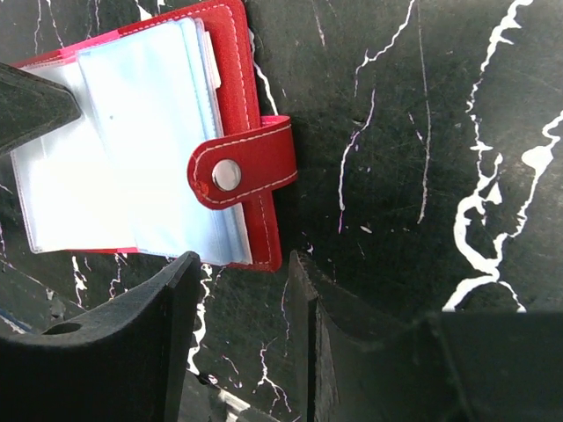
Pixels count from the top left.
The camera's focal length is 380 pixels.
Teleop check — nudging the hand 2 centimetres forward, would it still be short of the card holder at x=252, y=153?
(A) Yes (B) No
(B)

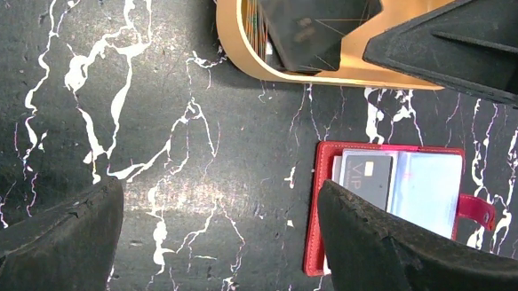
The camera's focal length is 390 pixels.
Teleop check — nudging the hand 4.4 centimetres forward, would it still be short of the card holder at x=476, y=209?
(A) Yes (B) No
(A)

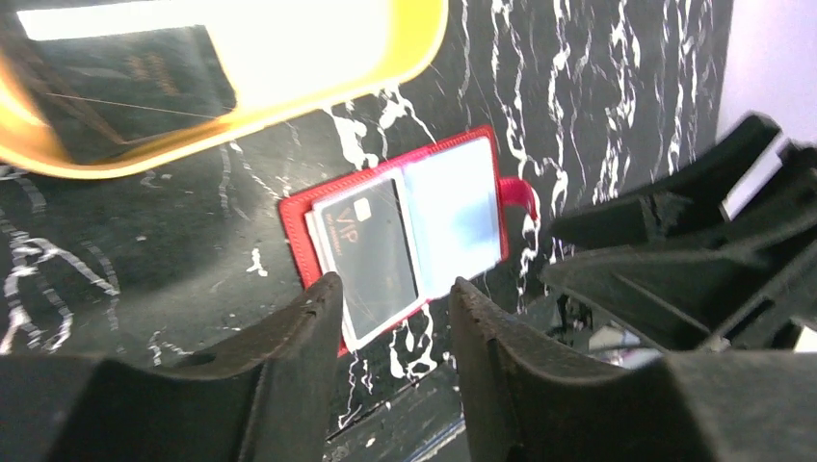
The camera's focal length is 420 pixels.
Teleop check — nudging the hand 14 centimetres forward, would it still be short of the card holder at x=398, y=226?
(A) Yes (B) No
(B)

